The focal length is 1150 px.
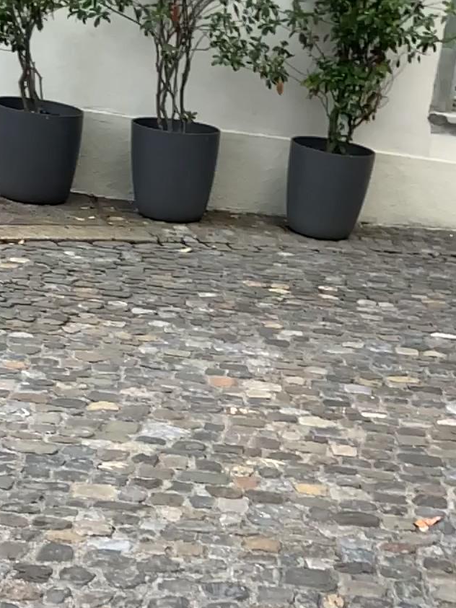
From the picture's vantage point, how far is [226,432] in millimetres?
3765

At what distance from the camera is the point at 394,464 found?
3614 millimetres

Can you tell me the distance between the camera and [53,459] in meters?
3.43

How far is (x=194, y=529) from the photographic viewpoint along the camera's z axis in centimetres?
306

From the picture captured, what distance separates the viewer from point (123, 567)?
282cm

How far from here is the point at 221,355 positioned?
4552 mm

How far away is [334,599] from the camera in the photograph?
274 centimetres
